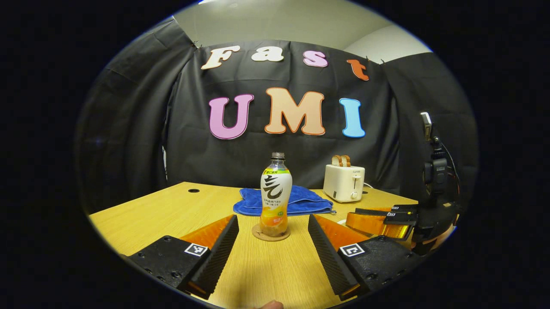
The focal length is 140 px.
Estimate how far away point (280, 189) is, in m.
0.231
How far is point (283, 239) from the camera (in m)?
0.239
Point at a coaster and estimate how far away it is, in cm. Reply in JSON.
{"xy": [256, 232], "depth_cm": 25.9}
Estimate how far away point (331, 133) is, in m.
0.720
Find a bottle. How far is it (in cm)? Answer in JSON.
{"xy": [276, 181], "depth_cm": 23.0}
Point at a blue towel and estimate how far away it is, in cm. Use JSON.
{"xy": [306, 203], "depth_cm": 40.2}
